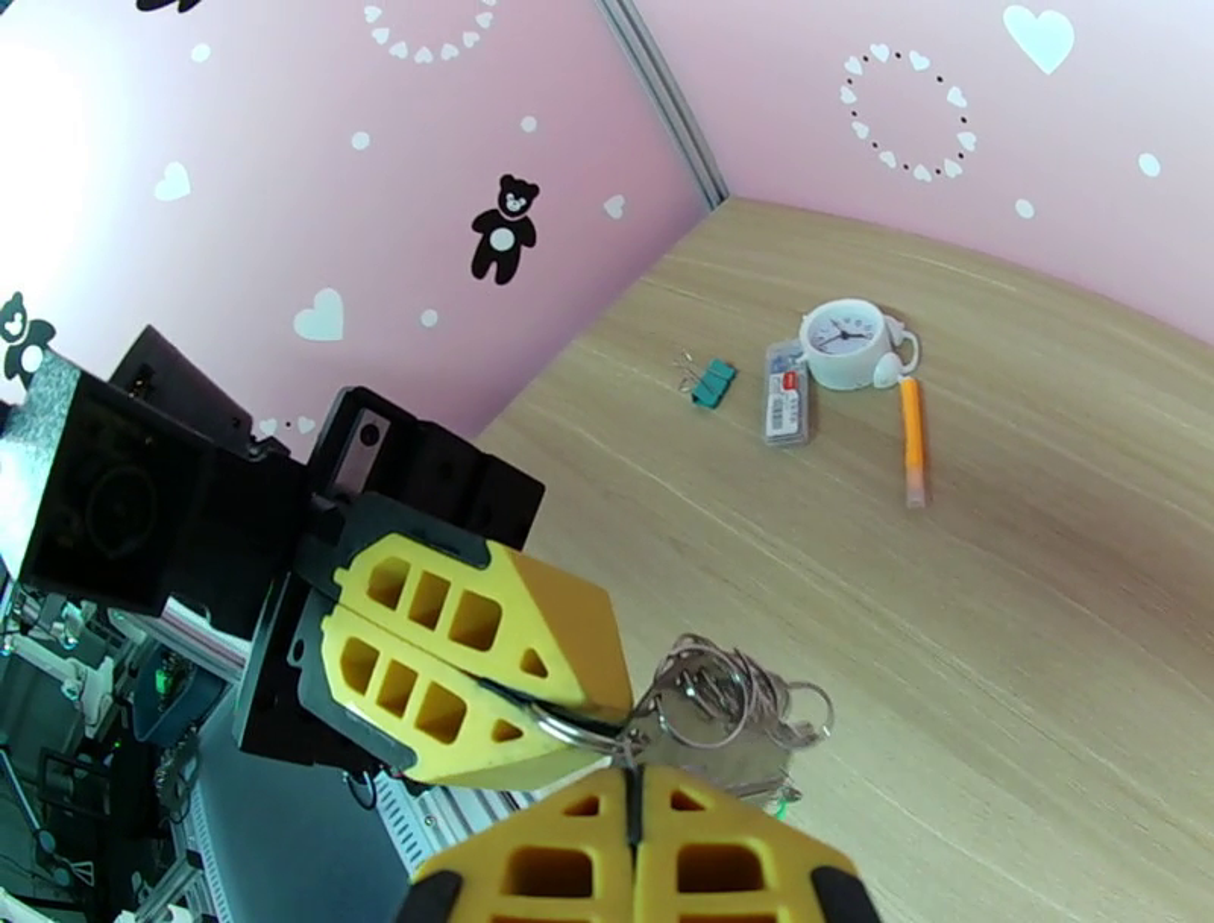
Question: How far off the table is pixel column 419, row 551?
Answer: It's 37.1 centimeters up.

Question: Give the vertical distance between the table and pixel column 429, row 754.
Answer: It's 35.8 centimeters up.

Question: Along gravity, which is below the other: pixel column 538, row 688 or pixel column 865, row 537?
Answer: Pixel column 865, row 537 is lower.

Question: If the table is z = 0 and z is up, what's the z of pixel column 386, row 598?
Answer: It's 36.7 centimeters up.

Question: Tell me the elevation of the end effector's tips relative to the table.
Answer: The tips are 35.3 centimeters up.

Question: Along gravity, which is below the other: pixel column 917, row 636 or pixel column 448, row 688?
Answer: Pixel column 917, row 636 is lower.

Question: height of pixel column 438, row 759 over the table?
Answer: It's 35.8 centimeters up.

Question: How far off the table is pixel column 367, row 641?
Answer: It's 36.7 centimeters up.

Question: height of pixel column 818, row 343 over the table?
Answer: It's 3.3 centimeters up.

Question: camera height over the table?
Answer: It's 44.4 centimeters up.

